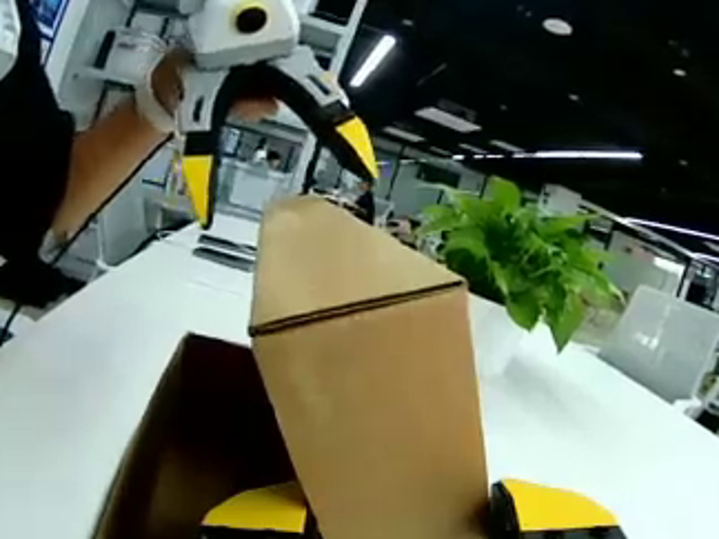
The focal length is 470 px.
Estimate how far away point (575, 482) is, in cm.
47.9
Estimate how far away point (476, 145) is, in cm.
517.6
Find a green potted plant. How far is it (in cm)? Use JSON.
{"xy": [520, 256], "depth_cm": 72.6}
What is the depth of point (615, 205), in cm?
529.9
